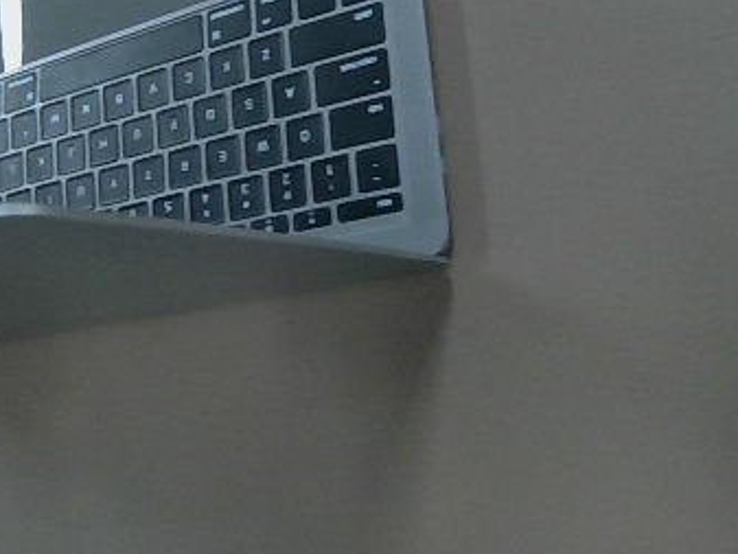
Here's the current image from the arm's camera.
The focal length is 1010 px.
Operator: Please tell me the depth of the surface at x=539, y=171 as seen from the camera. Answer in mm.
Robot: approximately 352 millimetres
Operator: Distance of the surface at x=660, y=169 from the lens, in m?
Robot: approximately 0.336 metres
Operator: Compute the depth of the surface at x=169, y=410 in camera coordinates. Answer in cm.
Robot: approximately 41.0 centimetres
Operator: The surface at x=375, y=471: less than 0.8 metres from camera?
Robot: yes
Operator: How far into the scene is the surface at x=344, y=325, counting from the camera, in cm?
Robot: approximately 37.9 centimetres
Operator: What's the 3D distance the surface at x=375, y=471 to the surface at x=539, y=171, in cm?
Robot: approximately 12.0 centimetres
